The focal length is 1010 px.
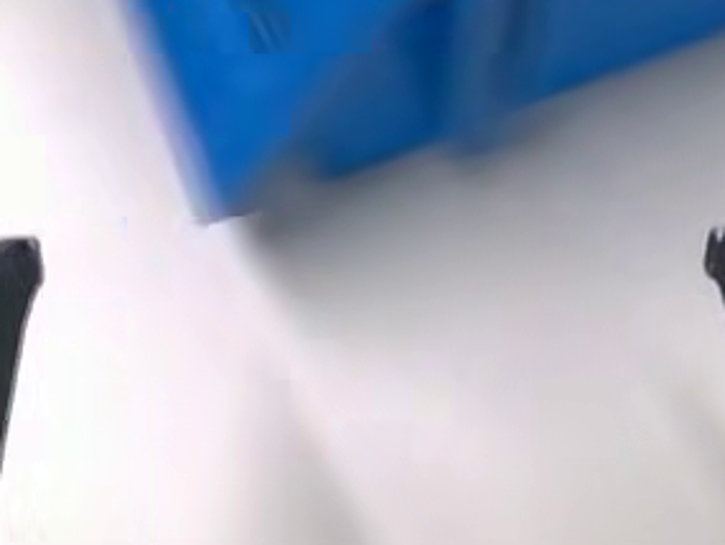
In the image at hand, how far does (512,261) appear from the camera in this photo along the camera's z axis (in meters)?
0.213

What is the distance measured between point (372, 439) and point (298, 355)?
0.89 inches

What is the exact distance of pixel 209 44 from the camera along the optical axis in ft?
0.631

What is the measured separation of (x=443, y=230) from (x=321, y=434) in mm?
50

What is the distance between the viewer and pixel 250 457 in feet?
0.649

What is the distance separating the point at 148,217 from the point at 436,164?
0.212ft

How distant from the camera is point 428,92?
0.664ft

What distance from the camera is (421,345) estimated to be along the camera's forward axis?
207 mm

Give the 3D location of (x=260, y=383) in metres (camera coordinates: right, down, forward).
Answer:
(-0.021, 0.022, 0.204)

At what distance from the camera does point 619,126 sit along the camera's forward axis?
0.224 metres

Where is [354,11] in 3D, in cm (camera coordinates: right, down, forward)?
(-0.1, -4.2, 16.0)

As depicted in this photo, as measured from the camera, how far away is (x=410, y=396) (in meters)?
0.203

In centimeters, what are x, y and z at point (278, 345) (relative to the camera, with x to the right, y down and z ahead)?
(-1.7, 1.5, 20.8)

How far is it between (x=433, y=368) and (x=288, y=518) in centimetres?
4.1

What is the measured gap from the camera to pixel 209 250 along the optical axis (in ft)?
0.711

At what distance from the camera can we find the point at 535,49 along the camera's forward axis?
19.7cm
